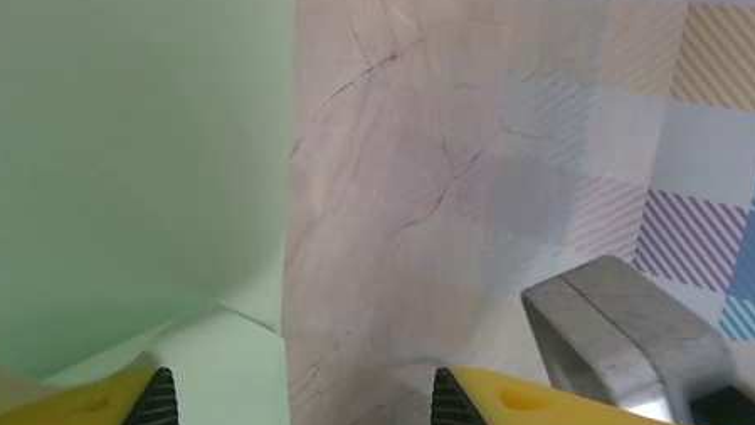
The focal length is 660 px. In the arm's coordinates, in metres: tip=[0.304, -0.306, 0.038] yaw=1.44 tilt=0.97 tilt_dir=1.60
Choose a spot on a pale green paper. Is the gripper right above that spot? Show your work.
Pale green paper: at (34, 165)
Going straight down, the gripper lands at: (199, 353)
Gap right in the picture ≈ -0.023 m
Gap up in the picture ≈ 0.038 m
Picture right, in the arm's axes = (cos(yaw), sin(yaw)) = (cos(1.44), sin(1.44)) = (0.130, 0.991)
Picture up, in the arm's axes = (-sin(yaw), cos(yaw)) = (-0.991, 0.130)
Move = gap right · picture right + gap up · picture up = -0.023 · (0.130, 0.991) + 0.038 · (-0.991, 0.130) = (-0.041, -0.018) m
Goal = tip + move = (0.304, -0.306) + (-0.041, -0.018) = (0.263, -0.324) m
Distance to move = √((-0.041)² + (-0.018)²) = 0.045 m
Lined up (within 0.02 m)? 0.045 ≥ 0.02, so no
